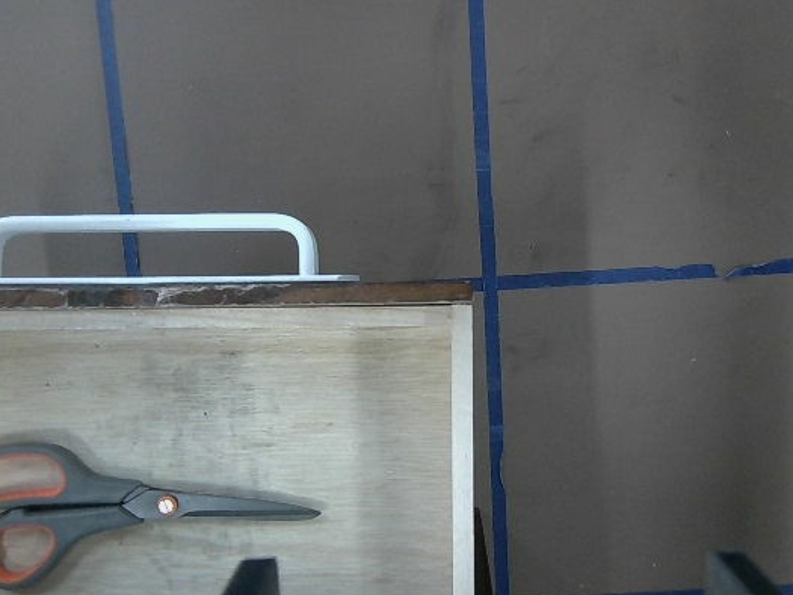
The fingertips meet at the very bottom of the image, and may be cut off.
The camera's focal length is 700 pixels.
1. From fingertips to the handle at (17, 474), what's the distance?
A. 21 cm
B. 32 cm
B
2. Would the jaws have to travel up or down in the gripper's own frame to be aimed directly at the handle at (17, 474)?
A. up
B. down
B
